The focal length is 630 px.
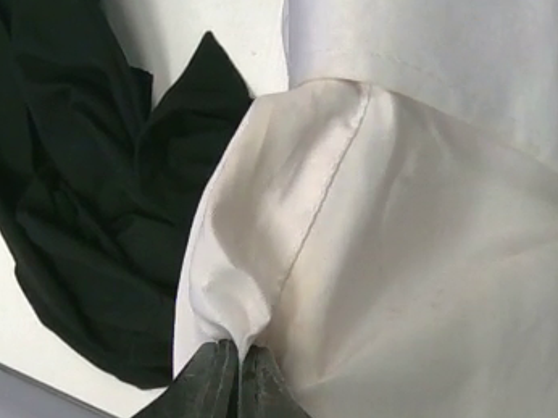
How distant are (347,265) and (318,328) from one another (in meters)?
0.017

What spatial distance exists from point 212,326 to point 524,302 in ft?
0.318

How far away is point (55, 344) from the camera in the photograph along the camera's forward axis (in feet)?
2.040

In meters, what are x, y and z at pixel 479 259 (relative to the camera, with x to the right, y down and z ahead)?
(0.057, 0.014, 0.181)

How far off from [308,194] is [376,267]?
2.7cm

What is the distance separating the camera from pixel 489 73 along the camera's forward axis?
0.168 m

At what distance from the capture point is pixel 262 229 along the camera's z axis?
0.149 meters

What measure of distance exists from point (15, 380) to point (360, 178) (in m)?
0.643

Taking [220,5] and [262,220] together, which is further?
[220,5]

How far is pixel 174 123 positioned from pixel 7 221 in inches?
7.01

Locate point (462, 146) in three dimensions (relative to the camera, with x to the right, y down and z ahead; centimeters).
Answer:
(4.9, -1.7, 17.4)

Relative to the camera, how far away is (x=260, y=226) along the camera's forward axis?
5.85 inches

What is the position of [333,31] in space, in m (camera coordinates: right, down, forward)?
(0.013, -0.041, 0.155)

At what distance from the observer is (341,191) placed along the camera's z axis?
151 millimetres

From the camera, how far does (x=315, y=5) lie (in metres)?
0.158

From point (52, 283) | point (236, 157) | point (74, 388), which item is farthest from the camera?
point (74, 388)

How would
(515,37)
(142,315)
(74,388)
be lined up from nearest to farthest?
1. (515,37)
2. (142,315)
3. (74,388)

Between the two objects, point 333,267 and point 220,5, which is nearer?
point 333,267

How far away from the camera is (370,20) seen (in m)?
0.155

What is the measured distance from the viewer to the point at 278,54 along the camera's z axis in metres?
0.473

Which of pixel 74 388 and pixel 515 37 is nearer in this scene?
pixel 515 37

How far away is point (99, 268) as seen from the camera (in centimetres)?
47.0

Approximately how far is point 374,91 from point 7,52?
1.529 ft
